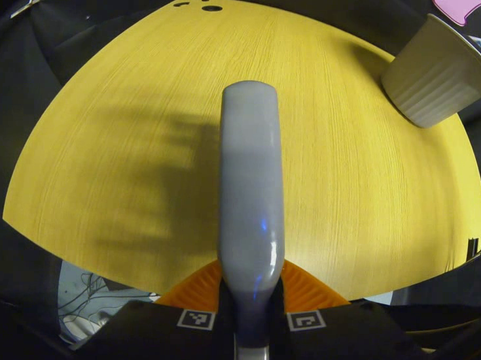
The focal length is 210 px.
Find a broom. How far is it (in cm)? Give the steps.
Location: (251, 181)
Edge pixels: (218, 238), (284, 238)
Apparent size = 284 − 218 = 66 px
Actual size ≈ 3.4 cm
Distance = focal length × actual size ÷ apparent size = 210 × 3.4 ÷ 66 = 10.8 cm
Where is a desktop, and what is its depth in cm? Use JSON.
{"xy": [149, 123], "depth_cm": 23.8}
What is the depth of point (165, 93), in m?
0.257
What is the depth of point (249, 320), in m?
0.086
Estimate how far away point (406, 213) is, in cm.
26.3
